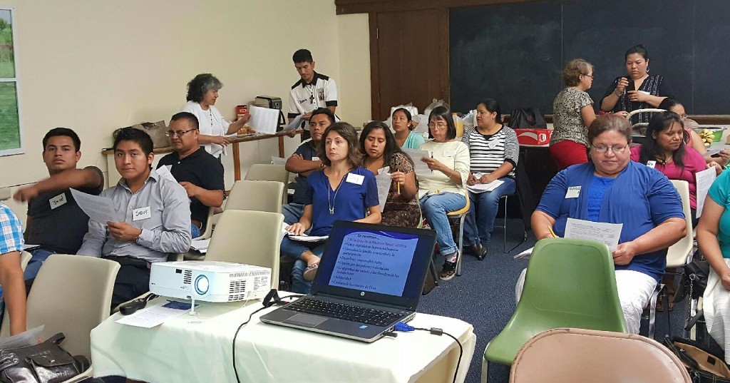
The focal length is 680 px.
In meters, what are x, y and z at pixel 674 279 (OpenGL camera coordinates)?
(1.81, -0.51, -4.01)

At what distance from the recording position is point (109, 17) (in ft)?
19.4

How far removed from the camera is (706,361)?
7.87 feet

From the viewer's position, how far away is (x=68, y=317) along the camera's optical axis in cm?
248

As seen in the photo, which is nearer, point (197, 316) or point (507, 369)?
point (197, 316)

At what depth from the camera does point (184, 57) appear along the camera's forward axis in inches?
263

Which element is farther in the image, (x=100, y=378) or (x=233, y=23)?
(x=233, y=23)

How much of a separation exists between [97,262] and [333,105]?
15.1ft

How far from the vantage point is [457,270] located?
497 centimetres

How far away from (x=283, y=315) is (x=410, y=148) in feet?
11.1

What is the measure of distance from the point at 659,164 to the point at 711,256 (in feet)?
4.40

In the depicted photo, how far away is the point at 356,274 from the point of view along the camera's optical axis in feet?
7.20

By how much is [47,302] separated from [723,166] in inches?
162

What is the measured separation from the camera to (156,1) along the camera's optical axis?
6398 millimetres

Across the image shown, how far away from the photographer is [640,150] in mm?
4016

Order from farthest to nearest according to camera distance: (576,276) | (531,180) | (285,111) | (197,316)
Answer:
(285,111), (531,180), (576,276), (197,316)

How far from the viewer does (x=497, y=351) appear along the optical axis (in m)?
2.44

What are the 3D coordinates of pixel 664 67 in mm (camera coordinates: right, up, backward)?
(3097, 1281, -7074)

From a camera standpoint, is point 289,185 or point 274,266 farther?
point 289,185

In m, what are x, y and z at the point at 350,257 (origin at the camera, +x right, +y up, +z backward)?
(-0.05, -0.22, -2.22)

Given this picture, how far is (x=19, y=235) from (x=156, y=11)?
426 cm

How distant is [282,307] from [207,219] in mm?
2196

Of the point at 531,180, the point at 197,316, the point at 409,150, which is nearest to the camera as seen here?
the point at 197,316
